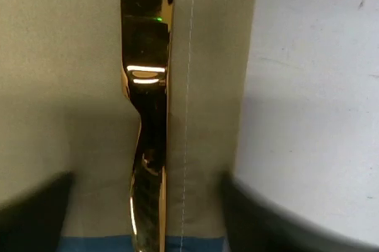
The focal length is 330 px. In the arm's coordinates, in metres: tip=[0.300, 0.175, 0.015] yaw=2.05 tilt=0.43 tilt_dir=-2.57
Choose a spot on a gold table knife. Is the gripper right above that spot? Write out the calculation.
Gold table knife: pixel (145, 107)
Going straight down, the gripper lands at: (144, 180)
Gap right in the picture ~ 0.001 m
Gap up in the picture ~ 0.036 m
Picture right, in the arm's axes = (cos(yaw), sin(yaw)) = (cos(2.05), sin(2.05)) = (-0.461, 0.887)
Picture up, in the arm's axes = (-sin(yaw), cos(yaw)) = (-0.887, -0.461)
Move = gap right * picture right + gap up * picture up = 0.001 * (-0.461, 0.887) + 0.036 * (-0.887, -0.461) = (-0.032, -0.016) m
Target = tip + move = (0.300, 0.175) + (-0.032, -0.016) = (0.268, 0.159) m
Length of the move = sqrt((-0.032)**2 + (-0.016)**2) = 0.036 m
Lined up (within 0.02 m)? 0.036 >= 0.02, so no
